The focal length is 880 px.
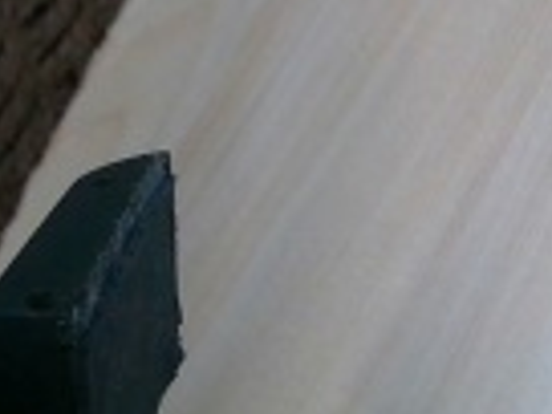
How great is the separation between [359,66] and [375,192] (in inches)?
1.51

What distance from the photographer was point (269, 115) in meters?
0.225

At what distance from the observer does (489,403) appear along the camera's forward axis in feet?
0.617

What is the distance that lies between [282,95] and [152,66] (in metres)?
0.035

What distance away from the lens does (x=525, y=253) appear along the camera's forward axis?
0.205 m

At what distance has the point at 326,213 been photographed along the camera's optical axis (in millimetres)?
211

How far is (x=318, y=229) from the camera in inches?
8.22

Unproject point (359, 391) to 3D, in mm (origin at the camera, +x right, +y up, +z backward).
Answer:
(18, -39, -190)

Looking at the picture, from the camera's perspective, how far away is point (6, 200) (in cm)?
20.5

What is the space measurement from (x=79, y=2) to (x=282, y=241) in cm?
7.7

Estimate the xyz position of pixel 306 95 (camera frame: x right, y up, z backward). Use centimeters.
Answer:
(0.8, 2.9, -22.8)

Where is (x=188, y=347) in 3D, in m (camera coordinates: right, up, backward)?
(-0.019, -0.030, -0.195)

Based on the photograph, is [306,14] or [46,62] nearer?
[46,62]

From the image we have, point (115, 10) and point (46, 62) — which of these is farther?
point (115, 10)

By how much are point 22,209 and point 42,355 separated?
0.147 metres

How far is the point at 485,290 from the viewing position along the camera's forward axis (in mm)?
201

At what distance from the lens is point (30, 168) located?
21.3 cm

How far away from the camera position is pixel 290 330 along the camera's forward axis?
0.197m

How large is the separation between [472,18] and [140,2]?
0.092 metres

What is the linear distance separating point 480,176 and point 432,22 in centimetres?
5.0
